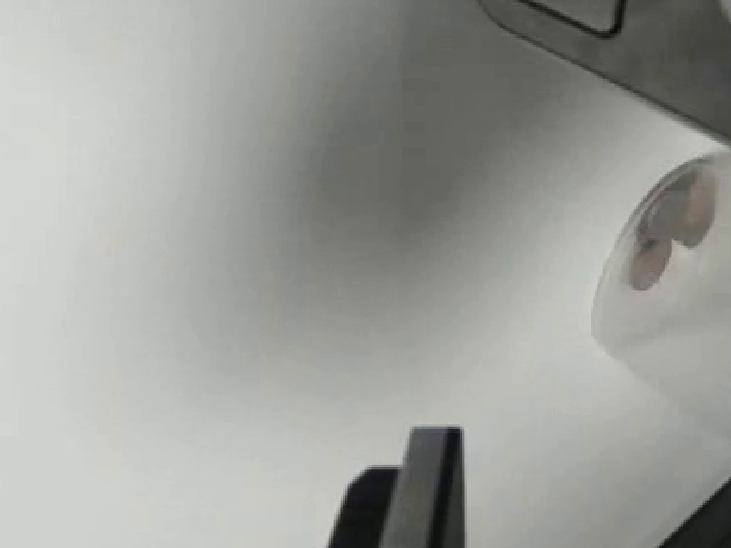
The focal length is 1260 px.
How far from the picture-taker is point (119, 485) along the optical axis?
26.3 centimetres

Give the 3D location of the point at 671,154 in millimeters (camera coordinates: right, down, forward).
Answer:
(91, -36, 369)

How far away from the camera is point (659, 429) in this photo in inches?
18.86

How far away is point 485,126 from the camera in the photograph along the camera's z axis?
294mm

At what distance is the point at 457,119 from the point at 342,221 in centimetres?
3.6

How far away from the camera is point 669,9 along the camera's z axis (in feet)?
0.686

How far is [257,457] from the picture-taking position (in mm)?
293

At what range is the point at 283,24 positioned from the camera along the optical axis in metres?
0.235

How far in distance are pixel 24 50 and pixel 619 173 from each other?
0.194 metres

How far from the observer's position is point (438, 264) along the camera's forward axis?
307 mm

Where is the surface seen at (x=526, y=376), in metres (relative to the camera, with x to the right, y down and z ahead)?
(0.048, 0.031, 0.373)

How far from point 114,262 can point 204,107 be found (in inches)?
1.25

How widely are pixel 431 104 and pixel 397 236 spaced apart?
0.032m

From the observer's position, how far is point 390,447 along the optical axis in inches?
13.13

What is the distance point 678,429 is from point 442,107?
263 millimetres

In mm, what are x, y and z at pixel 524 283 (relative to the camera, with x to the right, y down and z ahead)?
(44, 3, 343)

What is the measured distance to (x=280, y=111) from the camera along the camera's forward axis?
244mm

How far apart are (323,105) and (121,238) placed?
48 millimetres
